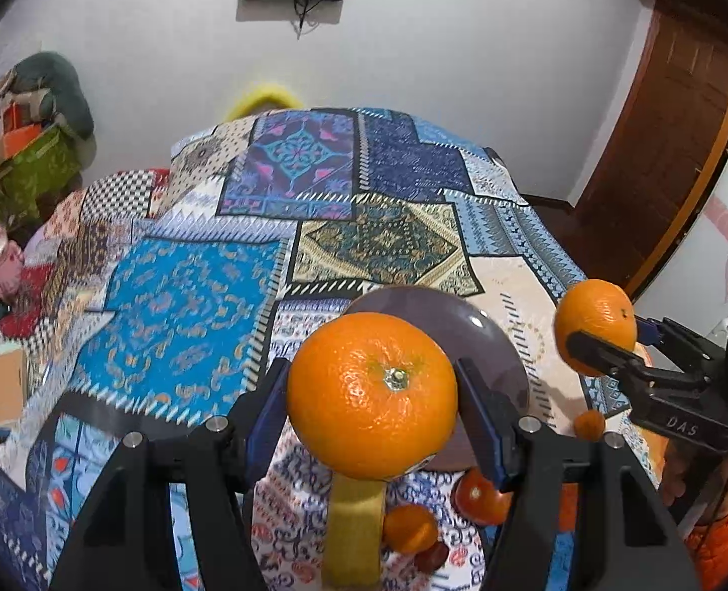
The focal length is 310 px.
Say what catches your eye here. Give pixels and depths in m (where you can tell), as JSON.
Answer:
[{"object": "banana", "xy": [352, 532], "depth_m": 0.147}, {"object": "wooden door", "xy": [676, 160]}, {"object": "tomato", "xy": [481, 498], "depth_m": 0.171}, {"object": "green box", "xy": [28, 176]}, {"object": "grey plate", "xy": [495, 347], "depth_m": 0.302}, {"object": "patchwork blanket", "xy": [199, 301], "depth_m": 0.291}]

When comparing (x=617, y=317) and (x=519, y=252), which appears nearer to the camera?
(x=617, y=317)

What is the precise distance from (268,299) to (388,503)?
226mm

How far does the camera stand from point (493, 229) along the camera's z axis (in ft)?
1.515

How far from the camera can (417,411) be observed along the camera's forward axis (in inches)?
3.47

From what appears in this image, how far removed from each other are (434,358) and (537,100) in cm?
185.5

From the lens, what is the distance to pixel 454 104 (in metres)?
1.250

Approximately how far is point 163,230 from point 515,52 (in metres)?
1.653

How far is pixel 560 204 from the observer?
192.3 cm

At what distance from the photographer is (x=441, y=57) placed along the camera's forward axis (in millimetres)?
1048

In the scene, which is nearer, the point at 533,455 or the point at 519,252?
the point at 533,455

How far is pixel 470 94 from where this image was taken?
1211 mm

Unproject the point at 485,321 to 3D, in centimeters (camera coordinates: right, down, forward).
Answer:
(13.2, 3.0, 31.9)

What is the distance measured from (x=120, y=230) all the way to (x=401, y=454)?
79.4 cm

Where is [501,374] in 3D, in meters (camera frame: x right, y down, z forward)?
(0.137, 0.081, 0.282)

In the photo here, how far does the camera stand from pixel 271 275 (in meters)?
0.342

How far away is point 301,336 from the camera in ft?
0.895
